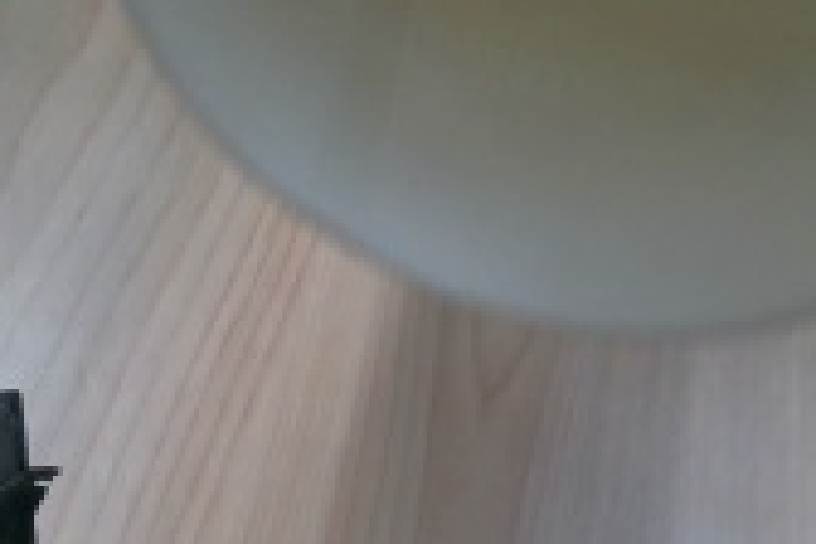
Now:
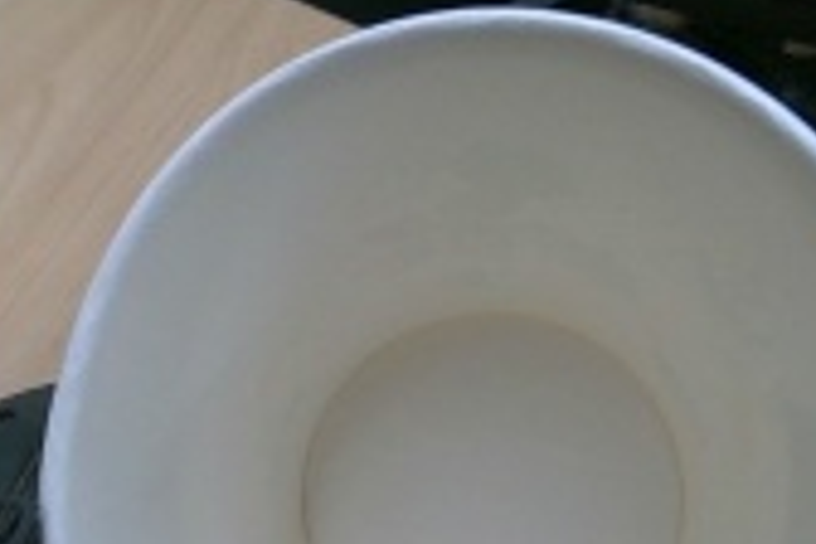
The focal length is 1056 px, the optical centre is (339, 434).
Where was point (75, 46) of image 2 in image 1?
out of view
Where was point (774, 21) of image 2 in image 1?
out of view
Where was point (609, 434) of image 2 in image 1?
out of view
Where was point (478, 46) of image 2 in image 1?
out of view
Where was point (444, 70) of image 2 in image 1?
out of view
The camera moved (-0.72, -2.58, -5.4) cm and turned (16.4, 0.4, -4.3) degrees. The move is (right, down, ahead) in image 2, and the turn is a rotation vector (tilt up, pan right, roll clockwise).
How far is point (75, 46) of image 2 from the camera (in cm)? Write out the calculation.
Match in image 1: out of view, so can't triangulate
Estimated depth ≈ 44.4 cm
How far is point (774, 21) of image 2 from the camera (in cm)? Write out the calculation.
Match in image 1: out of view, so can't triangulate
Estimated depth ≈ 19.0 cm
